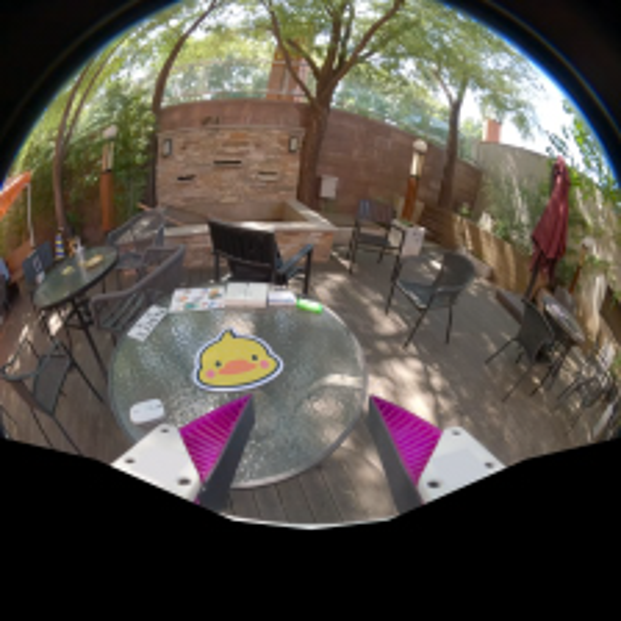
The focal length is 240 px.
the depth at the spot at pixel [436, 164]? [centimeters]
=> 453.0 centimeters
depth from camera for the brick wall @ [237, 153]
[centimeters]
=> 339.2 centimeters
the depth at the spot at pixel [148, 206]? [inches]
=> 123.4 inches
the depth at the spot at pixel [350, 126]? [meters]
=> 3.714 meters
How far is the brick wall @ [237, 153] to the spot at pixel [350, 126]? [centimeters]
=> 228.6 centimeters
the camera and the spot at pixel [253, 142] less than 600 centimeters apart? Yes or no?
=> Yes
